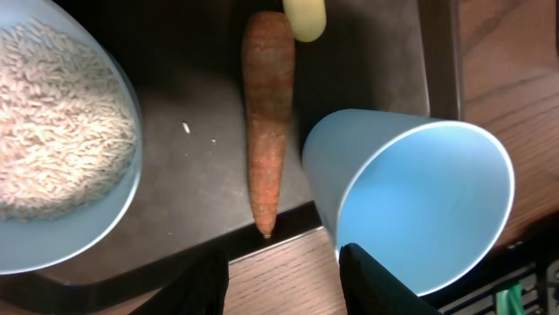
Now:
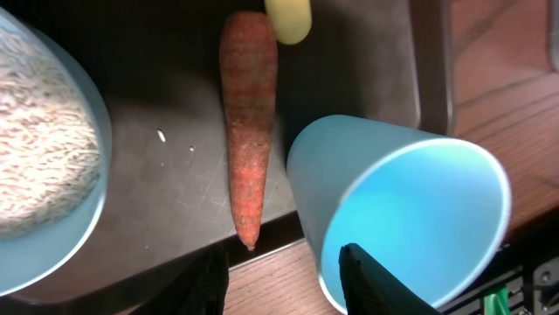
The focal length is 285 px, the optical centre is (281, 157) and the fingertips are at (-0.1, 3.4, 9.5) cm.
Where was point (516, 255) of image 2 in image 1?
[529, 251]
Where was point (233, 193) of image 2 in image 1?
[252, 182]
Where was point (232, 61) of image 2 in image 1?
[254, 56]
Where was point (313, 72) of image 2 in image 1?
[327, 69]
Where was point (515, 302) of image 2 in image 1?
[529, 300]
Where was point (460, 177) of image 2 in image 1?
[467, 161]
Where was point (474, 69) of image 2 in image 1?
[483, 66]
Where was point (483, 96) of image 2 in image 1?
[492, 93]
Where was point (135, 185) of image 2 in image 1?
[162, 174]
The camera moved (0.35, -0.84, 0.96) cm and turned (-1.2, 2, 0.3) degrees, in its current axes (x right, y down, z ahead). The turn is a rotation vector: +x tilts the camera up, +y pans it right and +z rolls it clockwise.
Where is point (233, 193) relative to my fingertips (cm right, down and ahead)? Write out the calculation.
Same point in image 1: (252, 182)
Lens distortion: small
With the camera's turn undone = (252, 182) rotated by (1.2, -2, -0.3) degrees = (242, 176)
Parallax in y = 176 - 193 = -17 px
Pixels from centre = 176 - 157 = 19 px
Depth = (focal length * move down - pixels from centre * move ahead) / parallax = (285 * (-0.84) - 19 * 0.96) / (-17) = (-239.4 - 18.24) / (-17) = -257.64 / (-17) = 15.2 cm
Right of the camera = (x - centre x) * depth / focal length = (233 - 281) * 15.2 / 285 = -2.6 cm
Down from the camera = (y - centre y) * depth / focal length = (193 - 157) * 15.2 / 285 = 1.9 cm
From the fingertips = (right, down, depth) - fingertips = (-2.6, 1.9, 15.2) - (-0.1, 3.4, 9.5) = (-2.5, -1.5, 5.7) cm
Between the fingers? no
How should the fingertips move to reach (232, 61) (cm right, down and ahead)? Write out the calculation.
Same point in image 1: (254, 56)
Lens distortion: small
With the camera's turn undone = (254, 56) rotated by (1.2, -2, -0.3) degrees = (243, 49)
Parallax in y = 49 - 61 = -12 px
Pixels from centre = 49 - 157 = -108 px
Depth = (focal length * move down - pixels from centre * move ahead) / parallax = (285 * (-0.84) - (-108) * 0.96) / (-12) = (-239.4 - (-103.68)) / (-12) = -135.72 / (-12) = 11.3 cm
Right of the camera = (x - centre x) * depth / focal length = (232 - 281) * 11.3 / 285 = -1.9 cm
Down from the camera = (y - centre y) * depth / focal length = (61 - 157) * 11.3 / 285 = -3.8 cm
From the fingertips = (right, down, depth) - fingertips = (-1.9, -3.8, 11.3) - (-0.1, 3.4, 9.5) = (-1.8, -7.2, 1.8) cm
Between the fingers? no
